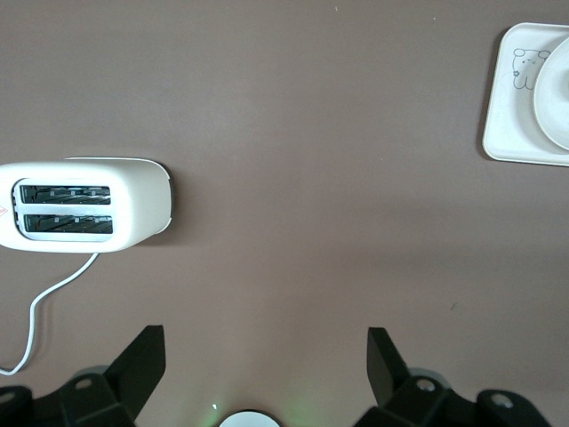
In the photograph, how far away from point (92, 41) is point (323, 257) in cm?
55.2

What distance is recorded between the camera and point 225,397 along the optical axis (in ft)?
2.29

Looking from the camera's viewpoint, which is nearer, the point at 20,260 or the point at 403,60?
the point at 403,60

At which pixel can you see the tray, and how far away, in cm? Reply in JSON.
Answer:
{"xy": [507, 124], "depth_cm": 58.7}

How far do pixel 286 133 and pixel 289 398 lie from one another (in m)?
0.52

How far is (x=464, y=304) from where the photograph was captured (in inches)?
25.64

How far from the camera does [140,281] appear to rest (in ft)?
2.17

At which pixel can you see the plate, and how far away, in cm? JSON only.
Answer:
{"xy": [555, 98], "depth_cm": 57.7}

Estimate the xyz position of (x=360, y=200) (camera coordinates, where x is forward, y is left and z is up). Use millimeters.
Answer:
(621, -132, 30)

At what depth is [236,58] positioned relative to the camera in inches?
22.97

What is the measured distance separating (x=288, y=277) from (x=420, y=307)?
0.26 meters

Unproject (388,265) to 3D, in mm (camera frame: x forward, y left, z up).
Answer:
(641, -188, -90)

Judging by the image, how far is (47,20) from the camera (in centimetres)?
58.0

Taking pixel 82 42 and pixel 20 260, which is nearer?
pixel 82 42

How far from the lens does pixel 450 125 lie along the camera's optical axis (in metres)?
0.59

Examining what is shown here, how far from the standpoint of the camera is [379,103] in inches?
23.25

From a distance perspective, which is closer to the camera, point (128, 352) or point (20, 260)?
point (128, 352)

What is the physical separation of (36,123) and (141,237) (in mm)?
310

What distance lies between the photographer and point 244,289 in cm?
65.7
